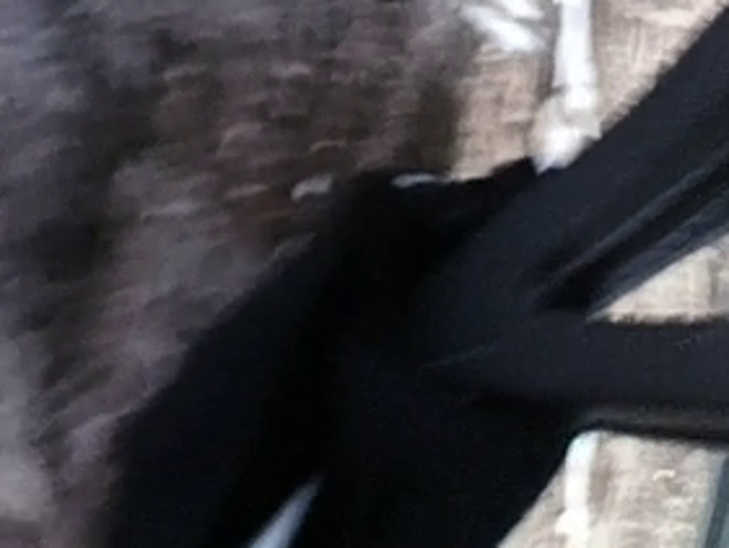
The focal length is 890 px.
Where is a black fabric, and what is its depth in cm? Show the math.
Position in the image: (302, 390)
Endpoints: (186, 361), (509, 527)
Span in pixels = √((509 − 186)² + (527 − 361)²) = 363 px
True span ≈ 4.3 cm
Distance = focal length × true span ÷ span in pixels = 890 × 4.3 ÷ 363 = 10.5 cm
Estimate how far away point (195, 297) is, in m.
0.103
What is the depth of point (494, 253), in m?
0.104
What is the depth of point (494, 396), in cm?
10.1
